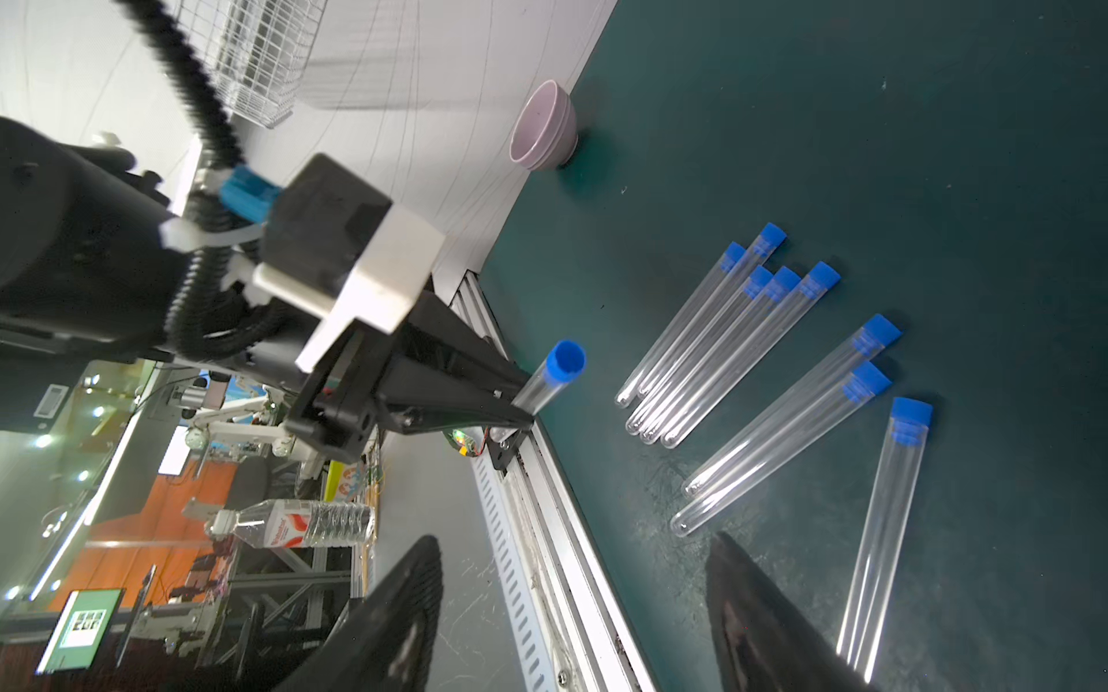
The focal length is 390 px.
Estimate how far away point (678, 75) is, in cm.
42.9
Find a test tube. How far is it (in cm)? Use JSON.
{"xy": [867, 380], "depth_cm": 20.9}
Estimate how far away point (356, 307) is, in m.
0.125
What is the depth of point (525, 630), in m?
0.353
